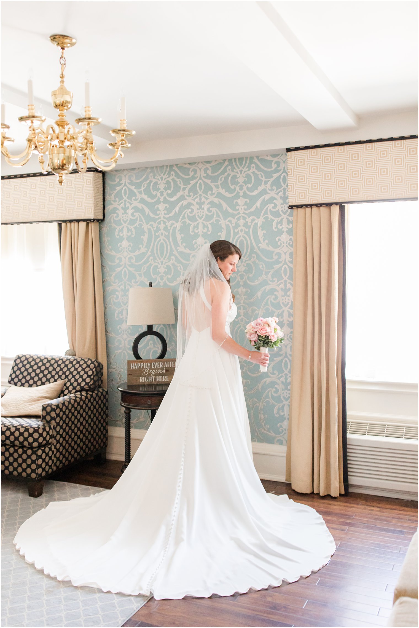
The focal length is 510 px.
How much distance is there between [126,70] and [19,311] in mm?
3103

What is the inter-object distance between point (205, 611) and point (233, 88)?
9.48 ft

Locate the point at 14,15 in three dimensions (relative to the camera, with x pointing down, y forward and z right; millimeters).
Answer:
(-1341, 2297, -877)

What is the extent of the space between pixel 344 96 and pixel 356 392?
2.19 m

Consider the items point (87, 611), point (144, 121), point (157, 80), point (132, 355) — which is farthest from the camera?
point (132, 355)

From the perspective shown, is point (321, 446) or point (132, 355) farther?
point (132, 355)

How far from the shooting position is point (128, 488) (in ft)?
10.3

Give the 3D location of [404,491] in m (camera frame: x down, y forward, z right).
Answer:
(1.30, 3.77, 1.44)

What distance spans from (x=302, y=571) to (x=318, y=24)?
106 inches

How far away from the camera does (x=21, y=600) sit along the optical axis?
2436mm

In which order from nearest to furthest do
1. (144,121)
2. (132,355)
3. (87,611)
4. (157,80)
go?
(87,611) → (157,80) → (144,121) → (132,355)

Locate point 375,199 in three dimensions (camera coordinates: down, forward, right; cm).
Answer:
(-83, 371, 120)

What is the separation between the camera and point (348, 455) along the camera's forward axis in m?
3.94

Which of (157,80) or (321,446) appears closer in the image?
(157,80)

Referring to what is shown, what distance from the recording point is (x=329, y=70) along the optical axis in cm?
286

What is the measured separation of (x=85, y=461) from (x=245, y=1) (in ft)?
12.7

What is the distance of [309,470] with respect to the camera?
3873 millimetres

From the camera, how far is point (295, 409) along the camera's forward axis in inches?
156

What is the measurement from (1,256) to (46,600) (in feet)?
12.5

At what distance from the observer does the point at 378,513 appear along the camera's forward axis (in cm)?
351

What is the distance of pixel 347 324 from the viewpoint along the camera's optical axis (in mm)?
3959

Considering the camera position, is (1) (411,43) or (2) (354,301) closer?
(1) (411,43)

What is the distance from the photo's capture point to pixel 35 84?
10.4 feet
